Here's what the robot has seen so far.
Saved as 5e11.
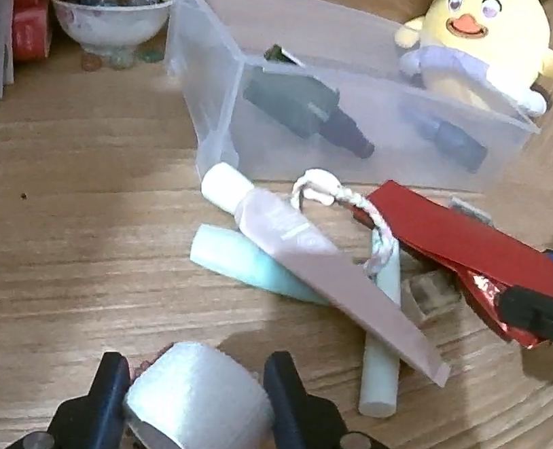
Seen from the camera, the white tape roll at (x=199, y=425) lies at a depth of 85 millimeters.
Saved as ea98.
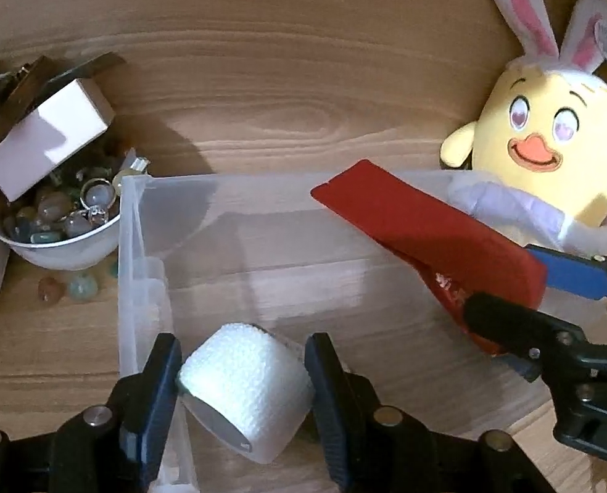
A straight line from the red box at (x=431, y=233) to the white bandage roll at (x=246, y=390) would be 121 millimeters long.
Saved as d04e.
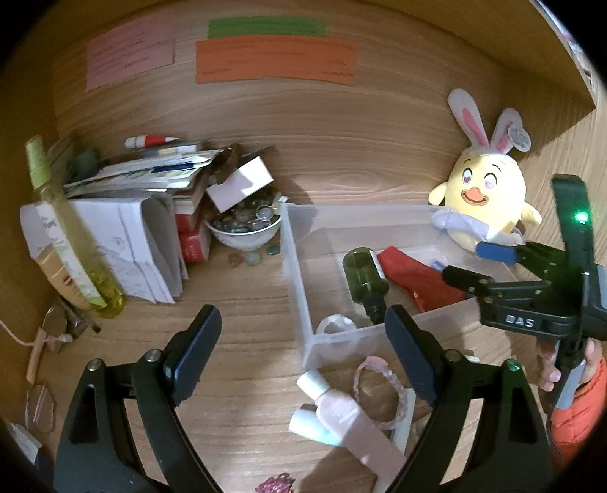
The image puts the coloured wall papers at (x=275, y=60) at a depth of 220 millimeters.
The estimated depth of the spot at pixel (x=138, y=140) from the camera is 231 millimeters.
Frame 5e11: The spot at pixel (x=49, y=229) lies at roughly 173 millimeters from the camera.
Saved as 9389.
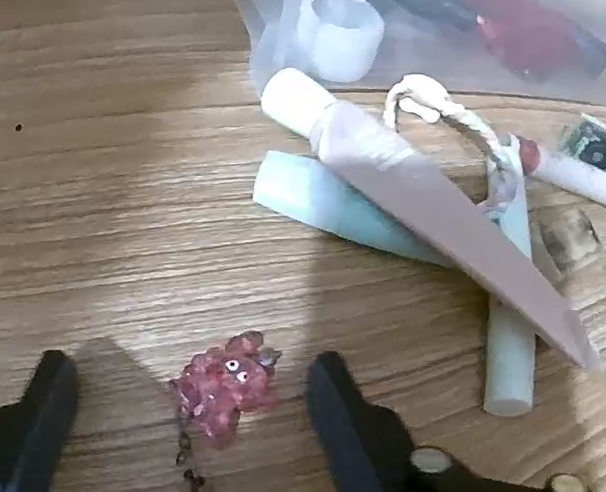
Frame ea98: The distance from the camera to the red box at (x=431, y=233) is 175 millimeters.
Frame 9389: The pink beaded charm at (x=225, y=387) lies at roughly 124 millimeters from the camera.
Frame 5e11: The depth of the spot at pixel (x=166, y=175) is 222 millimeters.
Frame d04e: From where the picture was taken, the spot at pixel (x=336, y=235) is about 292 millimeters away.
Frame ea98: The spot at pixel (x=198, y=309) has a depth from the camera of 218 millimeters.
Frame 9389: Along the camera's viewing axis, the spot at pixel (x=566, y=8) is 190 millimeters out.
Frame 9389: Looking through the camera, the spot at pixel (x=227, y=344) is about 134 millimeters away.
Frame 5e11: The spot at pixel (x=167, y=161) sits 230 millimeters from the camera.
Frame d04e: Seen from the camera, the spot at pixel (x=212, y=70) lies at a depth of 211 millimeters.
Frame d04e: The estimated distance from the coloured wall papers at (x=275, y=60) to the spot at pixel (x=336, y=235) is 239 millimeters.
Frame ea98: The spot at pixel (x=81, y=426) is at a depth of 65 millimeters.
